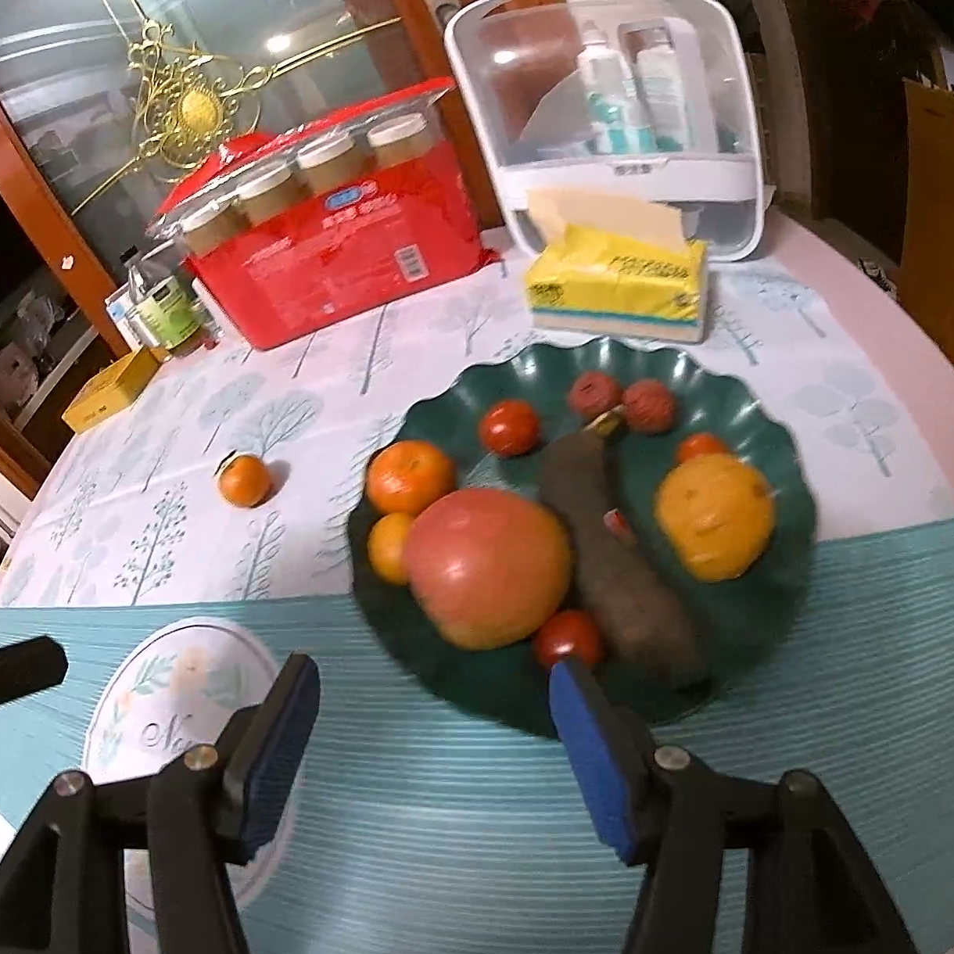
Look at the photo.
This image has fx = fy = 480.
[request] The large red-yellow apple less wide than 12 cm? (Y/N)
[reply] Y
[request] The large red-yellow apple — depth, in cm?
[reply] 17
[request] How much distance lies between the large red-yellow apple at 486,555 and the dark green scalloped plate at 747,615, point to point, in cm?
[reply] 11
